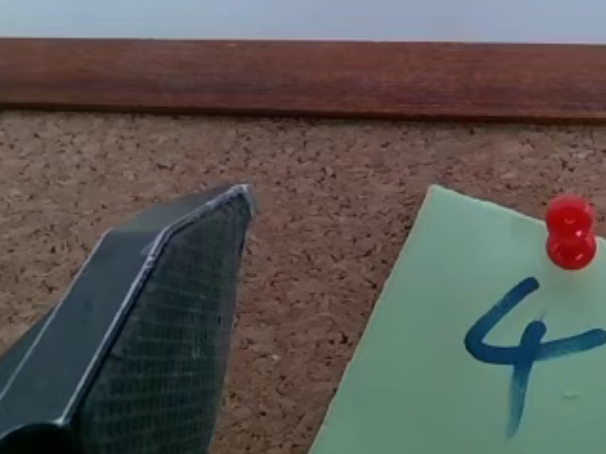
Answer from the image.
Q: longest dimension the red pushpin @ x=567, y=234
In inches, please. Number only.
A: 0.5
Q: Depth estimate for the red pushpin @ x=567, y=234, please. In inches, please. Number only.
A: 4.8
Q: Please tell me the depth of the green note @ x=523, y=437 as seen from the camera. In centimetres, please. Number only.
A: 10.9
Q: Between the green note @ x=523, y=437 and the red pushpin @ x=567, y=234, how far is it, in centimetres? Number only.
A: 3.3
